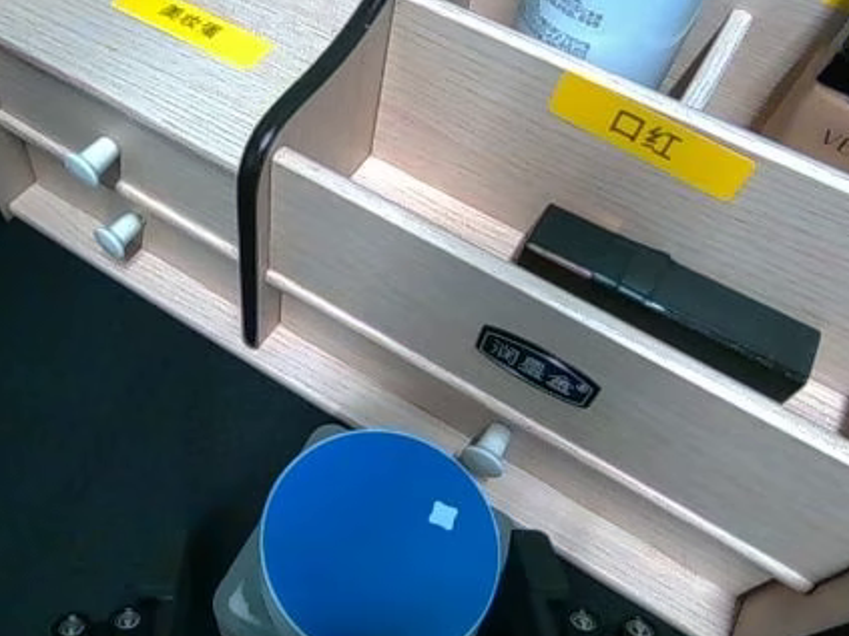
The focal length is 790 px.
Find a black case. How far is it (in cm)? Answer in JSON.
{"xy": [669, 299], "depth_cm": 20.4}
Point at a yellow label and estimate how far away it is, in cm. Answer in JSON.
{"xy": [649, 137], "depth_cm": 19.2}
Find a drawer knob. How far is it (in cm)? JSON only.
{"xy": [488, 448], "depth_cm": 22.1}
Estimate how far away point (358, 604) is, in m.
0.17
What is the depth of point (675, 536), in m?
0.21
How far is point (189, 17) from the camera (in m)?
0.23
